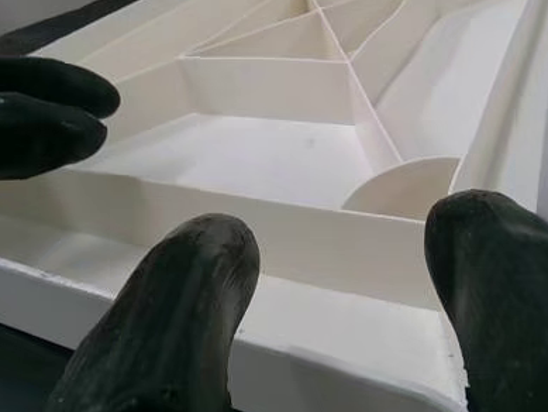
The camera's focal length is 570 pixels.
Prompt: At what distance from the camera does point (50, 357) appear? (Unit: cm)
Response: 18.7 centimetres

Prompt: point (516, 270) vs point (220, 116), which is further away
Response: Point (220, 116)

Prompt: depth from camera for point (345, 407)
(Unit: cm)
Response: 12.5 centimetres

Prompt: Camera distance of point (486, 202)? (Unit: cm)
Response: 8.7 centimetres

